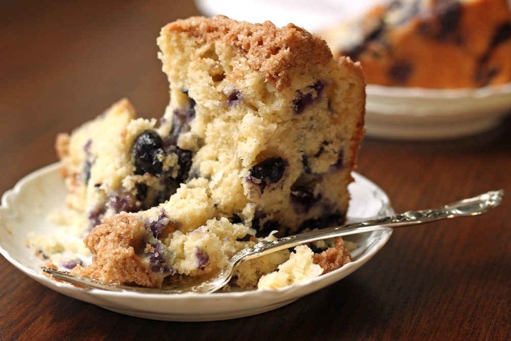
the silver fork longest visible dimension - 160 mm
the silver fork camera depth - 273 mm
